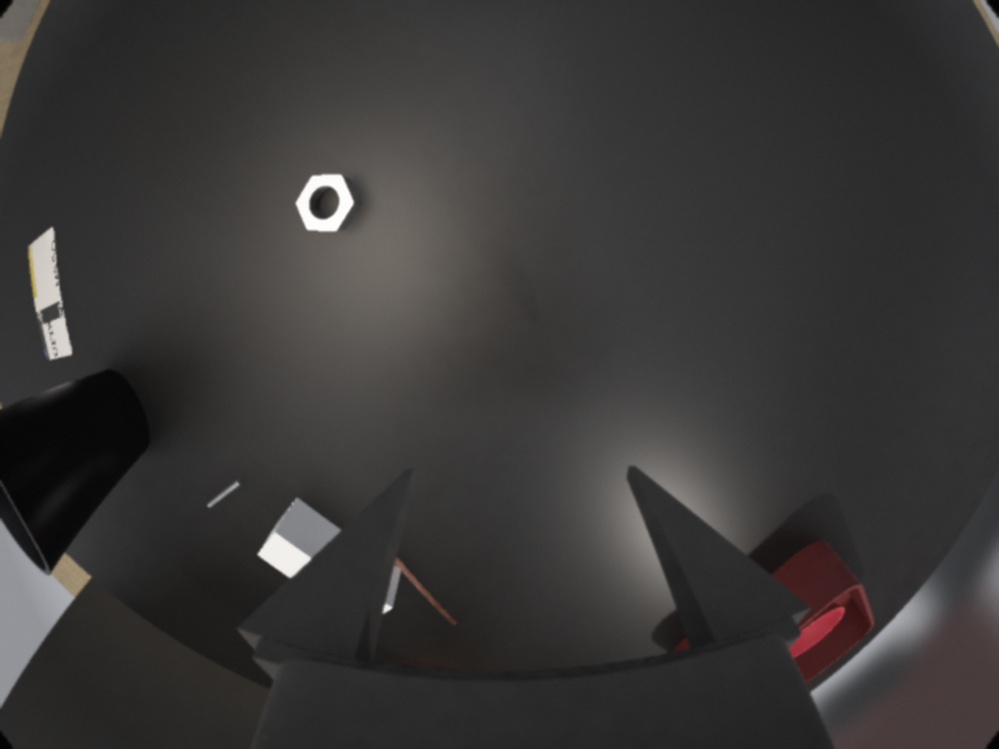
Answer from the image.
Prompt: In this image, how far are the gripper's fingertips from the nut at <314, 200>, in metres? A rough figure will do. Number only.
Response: 0.12

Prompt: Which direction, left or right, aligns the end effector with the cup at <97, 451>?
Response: left

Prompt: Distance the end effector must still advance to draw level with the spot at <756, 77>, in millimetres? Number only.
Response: 44

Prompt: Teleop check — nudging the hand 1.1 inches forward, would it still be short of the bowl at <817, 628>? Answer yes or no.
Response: no

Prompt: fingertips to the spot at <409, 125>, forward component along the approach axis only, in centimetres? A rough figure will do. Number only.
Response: 4

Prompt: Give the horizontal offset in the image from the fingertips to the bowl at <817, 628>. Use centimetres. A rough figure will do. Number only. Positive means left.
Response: -32

